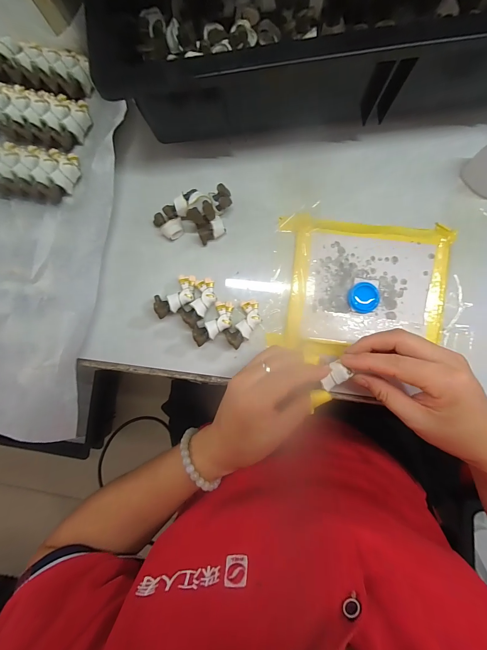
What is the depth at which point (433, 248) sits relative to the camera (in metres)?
0.290

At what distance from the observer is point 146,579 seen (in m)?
0.210

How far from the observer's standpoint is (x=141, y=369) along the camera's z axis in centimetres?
31.8

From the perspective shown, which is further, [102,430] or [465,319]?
[102,430]

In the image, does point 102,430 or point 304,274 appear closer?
point 304,274

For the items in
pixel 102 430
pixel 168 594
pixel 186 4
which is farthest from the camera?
pixel 102 430

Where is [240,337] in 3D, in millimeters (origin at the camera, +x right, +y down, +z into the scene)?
(-3, 12, 281)

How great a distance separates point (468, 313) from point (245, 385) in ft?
0.773

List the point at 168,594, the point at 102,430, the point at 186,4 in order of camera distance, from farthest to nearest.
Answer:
the point at 102,430 → the point at 186,4 → the point at 168,594

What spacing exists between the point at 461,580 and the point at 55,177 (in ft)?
1.551

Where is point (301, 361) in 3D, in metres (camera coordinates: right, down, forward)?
(0.048, 0.030, 0.245)

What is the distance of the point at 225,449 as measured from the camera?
0.243m

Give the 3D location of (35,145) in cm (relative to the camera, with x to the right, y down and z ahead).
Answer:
(-19.9, -17.2, 28.4)

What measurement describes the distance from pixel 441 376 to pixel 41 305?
0.346m

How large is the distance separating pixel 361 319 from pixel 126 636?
0.955 feet

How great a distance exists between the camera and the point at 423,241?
0.292m

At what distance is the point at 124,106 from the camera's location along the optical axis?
11.32 inches

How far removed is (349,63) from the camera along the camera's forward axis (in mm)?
304

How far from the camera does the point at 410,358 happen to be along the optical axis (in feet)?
0.716

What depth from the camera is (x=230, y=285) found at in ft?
0.991

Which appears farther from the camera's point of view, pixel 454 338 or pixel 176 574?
pixel 454 338

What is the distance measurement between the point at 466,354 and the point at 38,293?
418 millimetres

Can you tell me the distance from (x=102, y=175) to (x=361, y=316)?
288 millimetres
